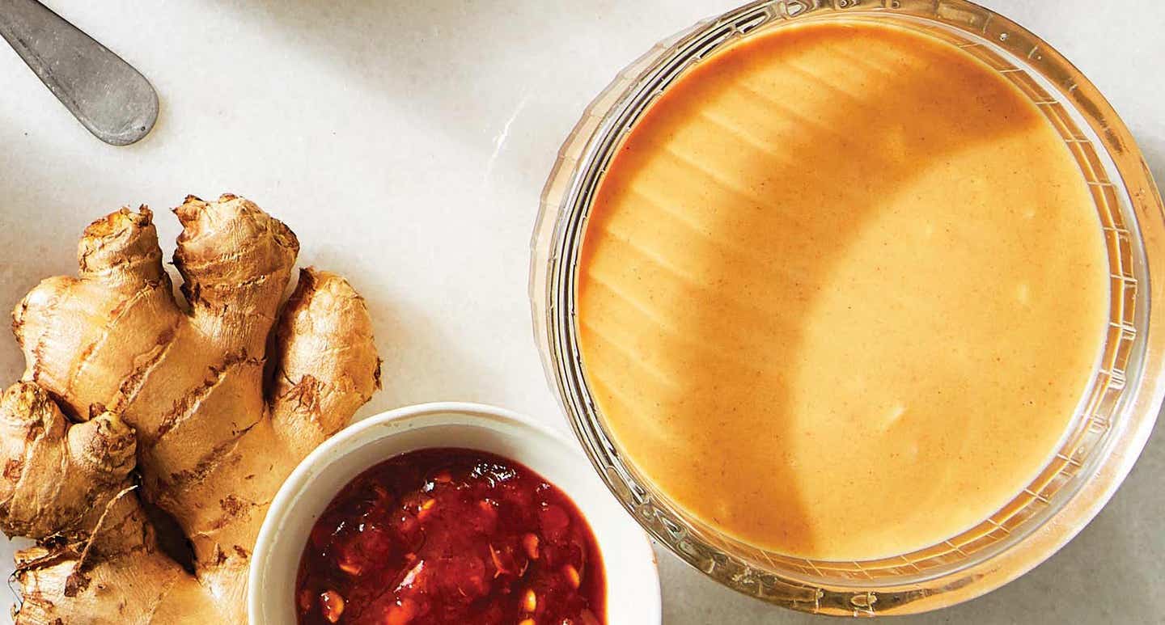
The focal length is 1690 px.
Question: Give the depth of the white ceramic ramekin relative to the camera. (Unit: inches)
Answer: 11.9

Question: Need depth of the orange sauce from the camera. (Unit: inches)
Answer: 11.1

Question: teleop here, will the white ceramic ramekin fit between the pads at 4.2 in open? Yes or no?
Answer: yes

